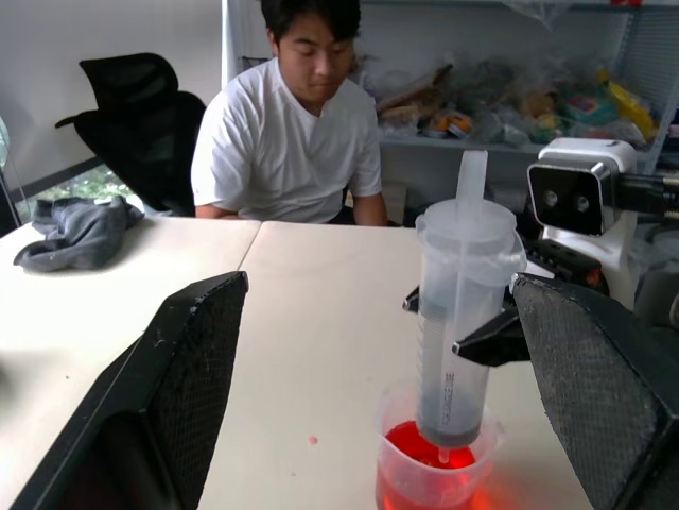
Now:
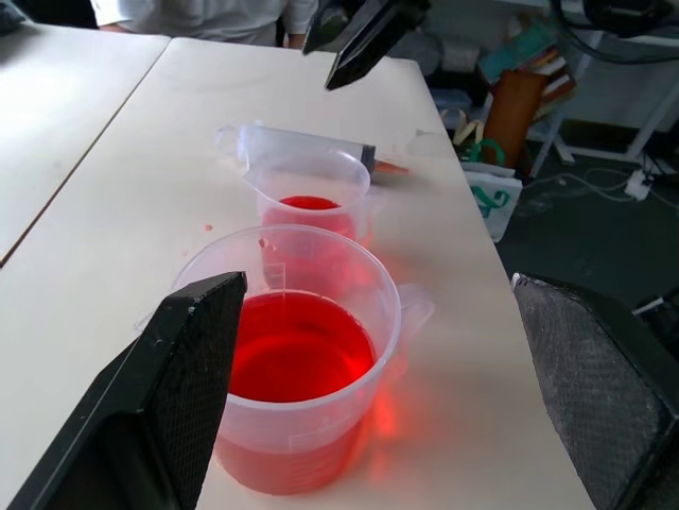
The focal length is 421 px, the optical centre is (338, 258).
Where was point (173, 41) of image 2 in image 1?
[263, 226]
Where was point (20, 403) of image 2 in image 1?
out of view
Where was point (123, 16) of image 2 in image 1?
[217, 198]
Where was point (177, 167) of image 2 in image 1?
[280, 366]
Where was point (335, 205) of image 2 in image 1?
hidden
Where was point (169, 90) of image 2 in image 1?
[264, 277]
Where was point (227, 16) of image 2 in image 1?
[302, 188]
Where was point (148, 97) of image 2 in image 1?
hidden
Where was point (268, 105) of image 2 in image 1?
[356, 290]
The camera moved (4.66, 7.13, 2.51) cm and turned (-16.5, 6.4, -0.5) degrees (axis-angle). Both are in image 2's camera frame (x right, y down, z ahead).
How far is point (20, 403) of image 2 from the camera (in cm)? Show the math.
In image 1: out of view, so can't triangulate
Depth by eye ≈ 22.7 cm
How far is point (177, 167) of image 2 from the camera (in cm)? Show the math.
In image 1: (280, 366)
Lens distortion: small
Without the rotation = (280, 366) rotated by (16.5, -6.4, 0.5) degrees = (233, 243)
Disparity in y = 243 - 167 = 76 px
Pixels from centre = 243 - 258 = -15 px
Depth = (focal length × move down - pixels from centre × move ahead) / disparity = (421 × 7.13 - (-15) × 2.51) / 76 = (3001.73 - (-37.65)) / 76 = 3039.38 / 76 = 40.0 cm
